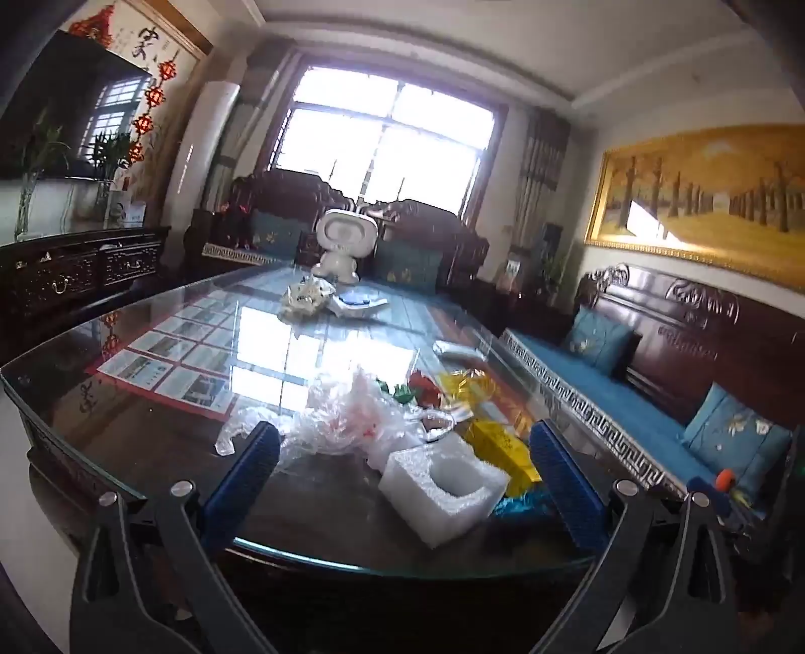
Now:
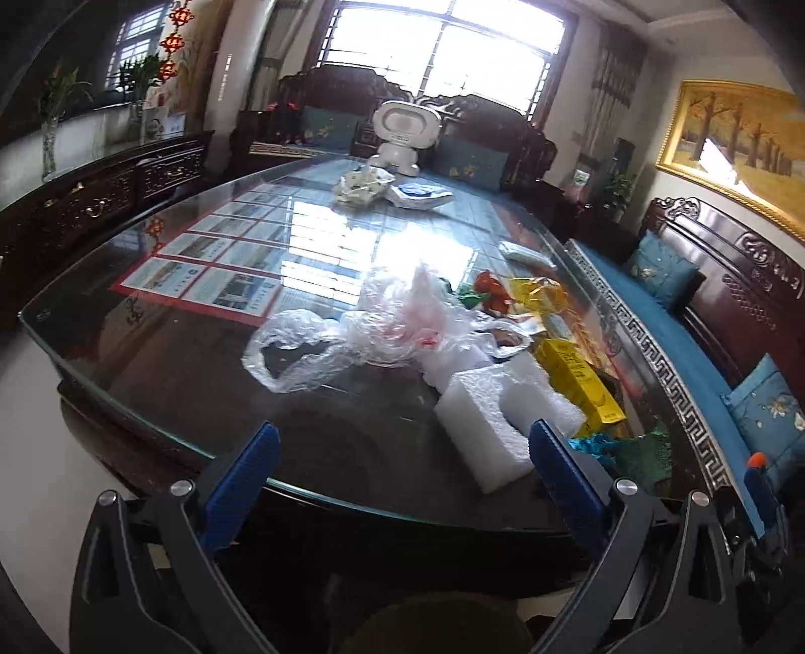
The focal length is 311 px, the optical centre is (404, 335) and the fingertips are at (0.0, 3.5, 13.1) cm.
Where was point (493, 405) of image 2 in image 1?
[424, 475]
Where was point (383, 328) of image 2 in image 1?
[329, 422]
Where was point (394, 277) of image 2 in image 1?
[336, 381]
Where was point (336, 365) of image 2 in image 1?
[292, 454]
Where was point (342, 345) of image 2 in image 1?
[296, 437]
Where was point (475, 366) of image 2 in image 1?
[408, 448]
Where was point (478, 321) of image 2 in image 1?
[410, 413]
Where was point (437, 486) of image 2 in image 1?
[391, 550]
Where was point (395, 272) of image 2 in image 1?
[336, 377]
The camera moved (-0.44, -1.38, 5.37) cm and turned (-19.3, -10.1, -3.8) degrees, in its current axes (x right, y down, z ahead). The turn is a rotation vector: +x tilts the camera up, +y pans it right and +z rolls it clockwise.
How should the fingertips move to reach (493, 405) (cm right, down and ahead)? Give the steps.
In image 1: (424, 475)
Lens distortion: too large to triangulate
Depth ≈ 20.3 cm
Right of the camera ≈ 6.1 cm
Down from the camera ≈ 4.7 cm
Offset = (right, down, depth) - fingertips = (6.1, 4.7, 20.3) - (0.0, 3.5, 13.1) = (6.1, 1.2, 7.2) cm
Between the fingers? no
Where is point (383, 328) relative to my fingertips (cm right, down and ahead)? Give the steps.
In image 1: (329, 422)
Lens distortion: too large to triangulate
Depth ≈ 25.1 cm
Right of the camera = (x - centre x) × depth / focal length = (383 - 404) × 25.1 / 311 = -1.7 cm
Down from the camera = (y - centre y) × depth / focal length = (328 - 335) × 25.1 / 311 = -0.6 cm
Offset = (right, down, depth) - fingertips = (-1.7, -0.6, 25.1) - (0.0, 3.5, 13.1) = (-1.7, -4.1, 12.0) cm
Between the fingers? no
